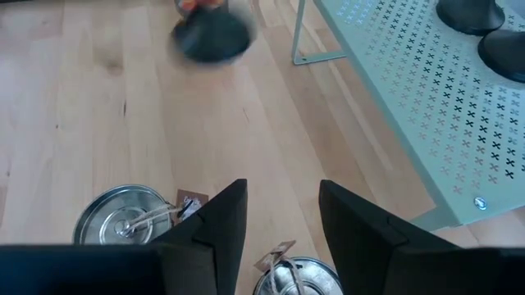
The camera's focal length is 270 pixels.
[request] How far do I need to slide sideways to line up with the silver-lidded jar at (123, 217) (cm)? Round it.
[reply] 13 centimeters to the left.
[request] In the wrist cam view, is the silver-lidded jar at (123, 217) up or down from where the gripper points, and by how much (cm)? Round it.
[reply] 8 centimeters down.
[request] How far away along the pointing direction is the silver-lidded jar at (123, 217) from the gripper fingertips (cm)? Round it.
[reply] 9 centimeters.
